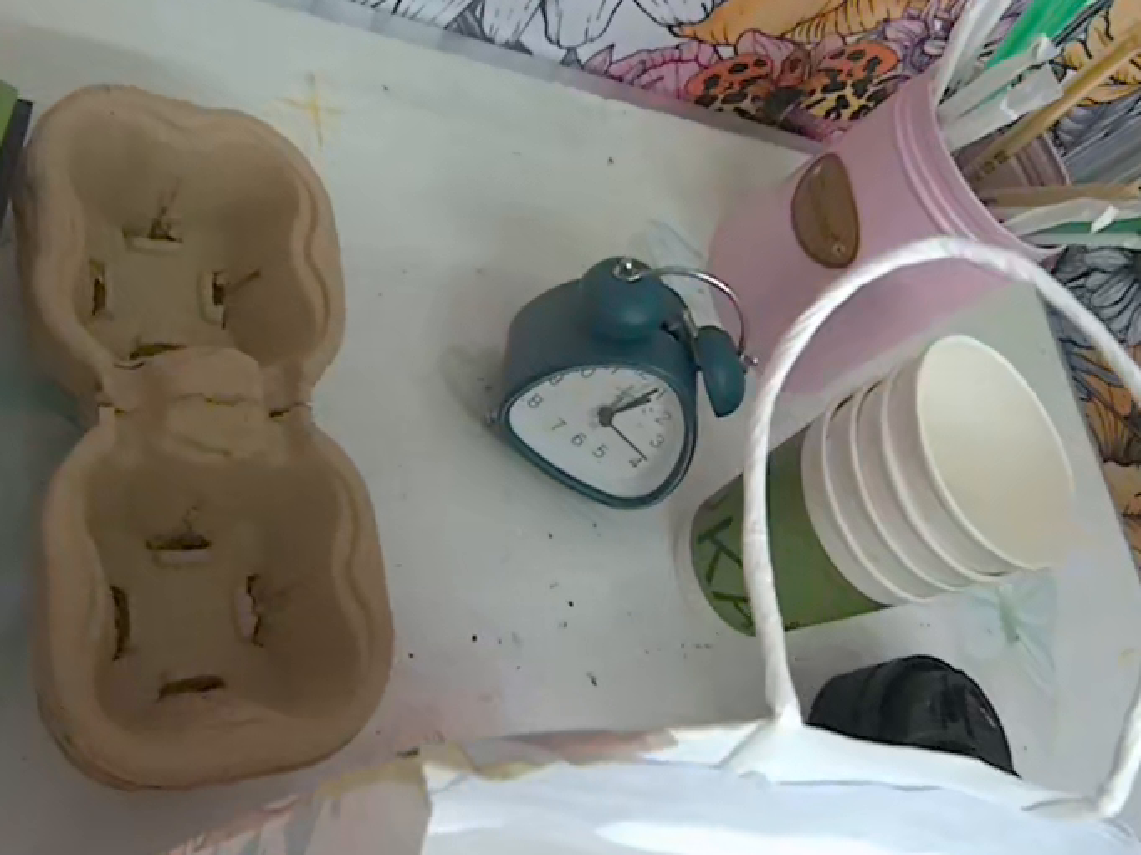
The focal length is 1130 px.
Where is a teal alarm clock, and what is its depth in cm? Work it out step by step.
Location: (614, 363)
Opposite edges: (534, 300), (696, 427)
Size in pixels = sqrt((696 - 534)^2 + (427 - 300)^2) = 206 px
Physical size ≈ 8.3 cm
Depth = focal length * physical size / size in pixels = 1130 * 8.3 / 206 = 45.5 cm
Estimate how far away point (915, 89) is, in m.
0.530
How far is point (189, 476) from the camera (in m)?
0.358
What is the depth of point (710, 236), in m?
0.641
